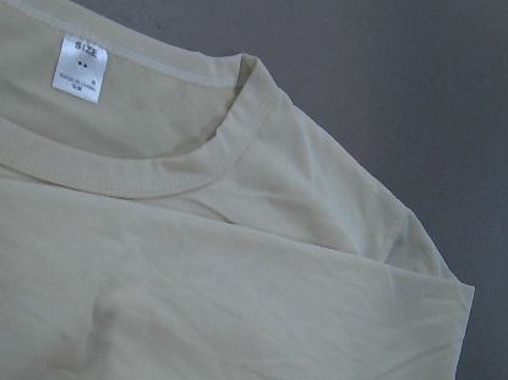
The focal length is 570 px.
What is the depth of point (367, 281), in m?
0.316
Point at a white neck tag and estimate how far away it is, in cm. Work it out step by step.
Location: (82, 61)
Endpoints: (57, 62), (103, 73)
Span in the image = √((103 - 57)² + (73 - 62)²) = 47 px
Real span ≈ 2.0 cm
Distance = focal length · real span / span in the image = 570 · 2.0 / 47 = 24.3 cm
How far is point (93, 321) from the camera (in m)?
0.232
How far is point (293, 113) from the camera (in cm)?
30.2
